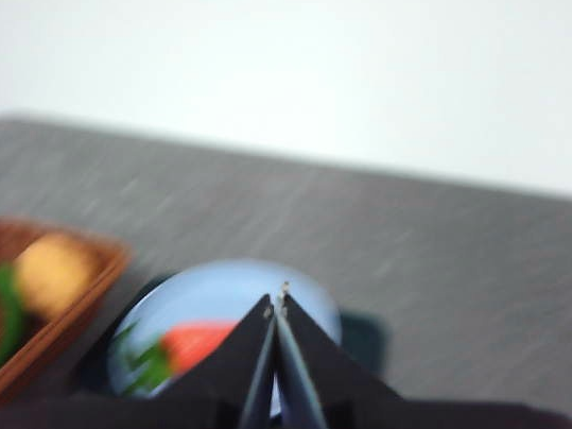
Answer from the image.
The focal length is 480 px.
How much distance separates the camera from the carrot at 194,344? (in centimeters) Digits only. 40.2
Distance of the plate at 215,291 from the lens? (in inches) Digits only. 19.6
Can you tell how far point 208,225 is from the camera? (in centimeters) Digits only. 63.3
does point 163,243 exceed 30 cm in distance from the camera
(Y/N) Y.
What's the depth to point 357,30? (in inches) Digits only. 27.6
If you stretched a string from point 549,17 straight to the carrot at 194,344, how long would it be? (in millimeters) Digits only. 594
